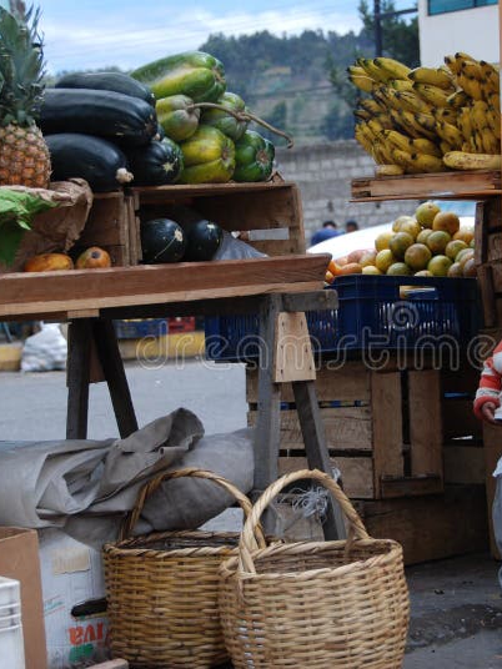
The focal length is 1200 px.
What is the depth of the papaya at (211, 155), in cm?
431.6
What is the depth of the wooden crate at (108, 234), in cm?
393.4
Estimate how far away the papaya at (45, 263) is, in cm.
368.8
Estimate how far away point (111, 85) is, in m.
4.066
